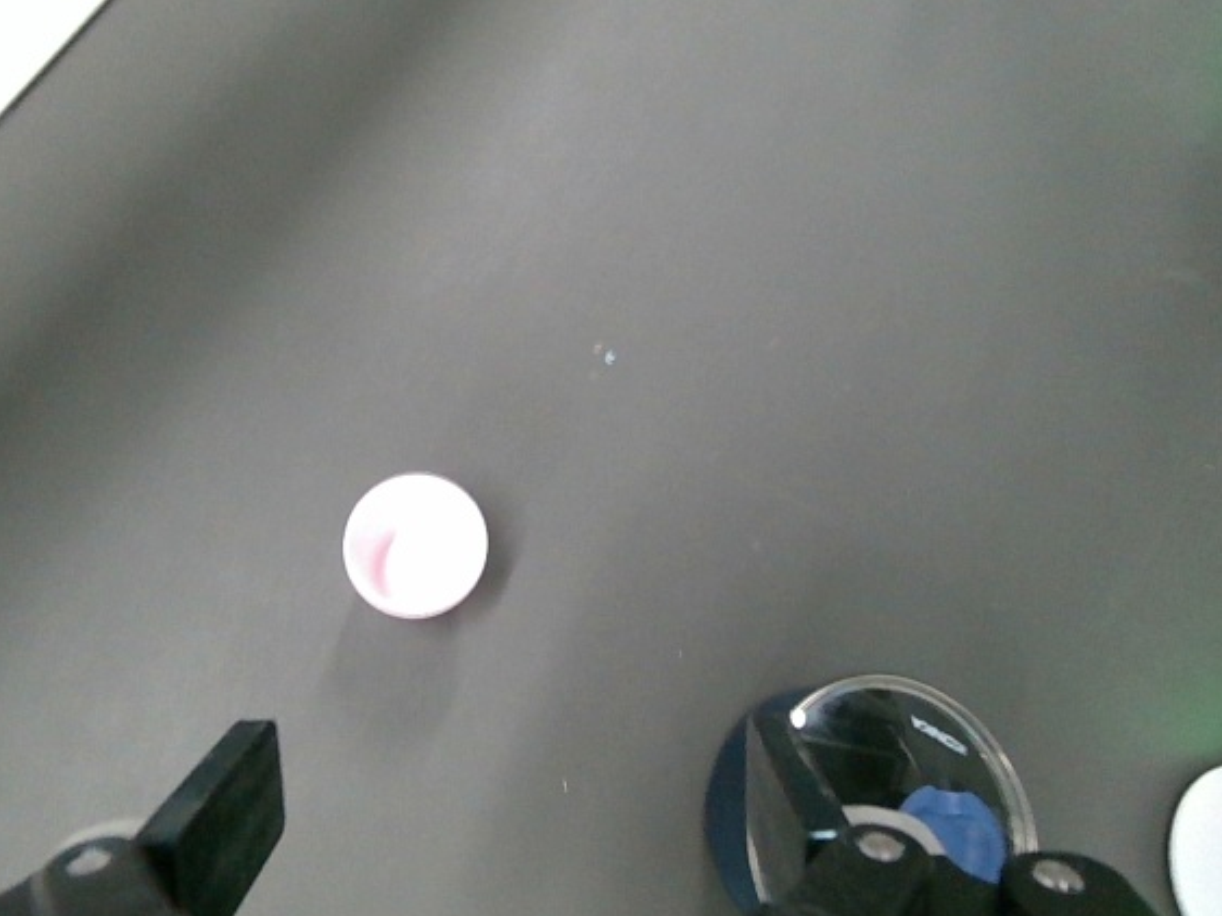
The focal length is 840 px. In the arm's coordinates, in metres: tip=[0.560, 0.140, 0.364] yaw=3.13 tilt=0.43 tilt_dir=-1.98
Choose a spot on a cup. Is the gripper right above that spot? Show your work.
Cup: pixel (413, 545)
Spot straight below the gripper: (451, 745)
Gap right in the picture: about -0.027 m
Gap up in the picture: about 0.114 m
Picture right, in the arm's axes = (cos(yaw), sin(yaw)) = (cos(3.13), sin(3.13)) = (-1.000, 0.012)
Picture up, in the arm's axes = (-sin(yaw), cos(yaw)) = (-0.012, -1.000)
Move = gap right * picture right + gap up * picture up = -0.027 * (-1.000, 0.012) + 0.114 * (-0.012, -1.000) = (0.026, -0.114) m
Goal = tip + move = (0.560, 0.140) + (0.026, -0.114) = (0.586, 0.026) m
Length of the move = sqrt(0.026^2 + (-0.114)^2) = 0.117 m
Lined up (within 0.02 m)? 0.117 >= 0.02, so no
